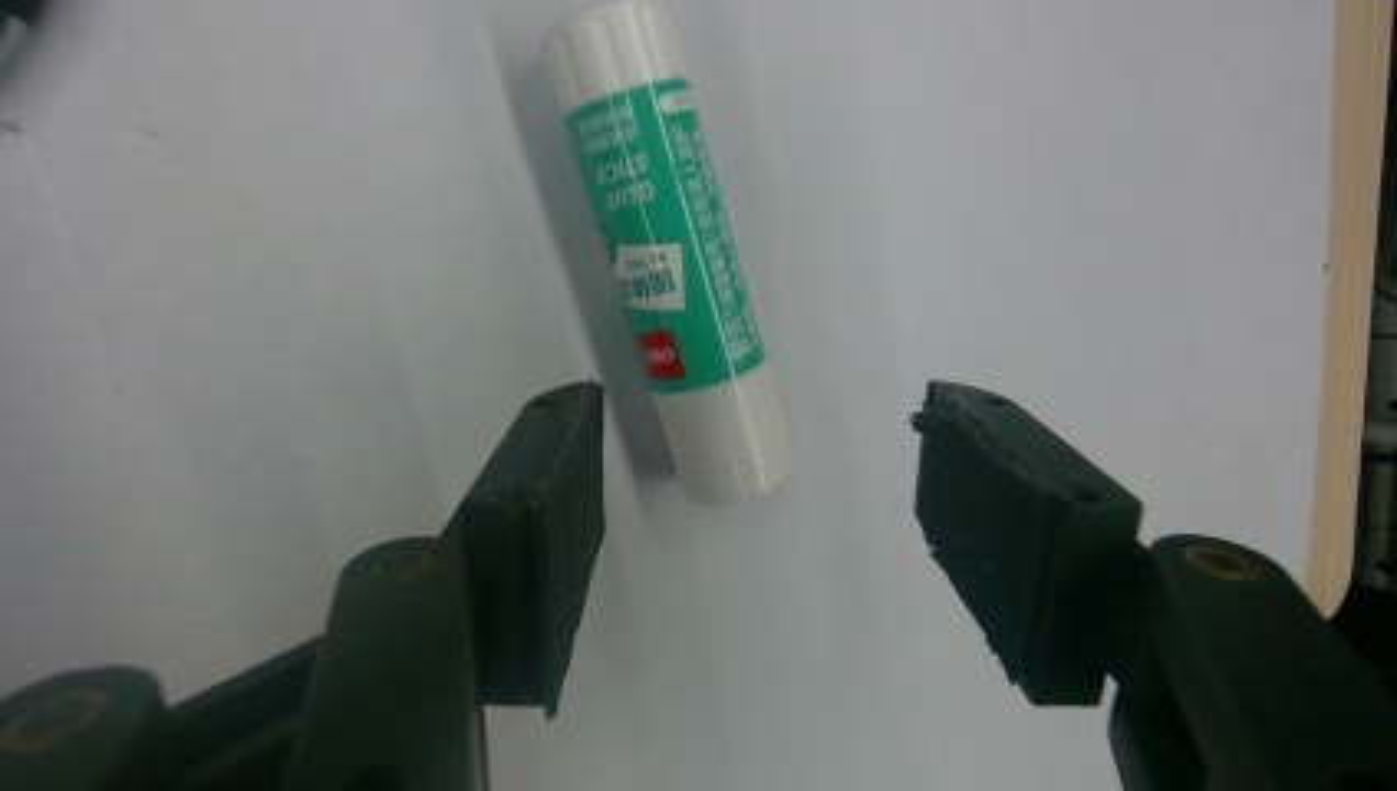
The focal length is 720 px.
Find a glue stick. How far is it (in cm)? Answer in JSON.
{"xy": [614, 51], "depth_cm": 12.3}
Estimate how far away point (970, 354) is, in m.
0.196
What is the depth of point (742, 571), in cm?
17.4
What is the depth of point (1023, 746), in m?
0.224
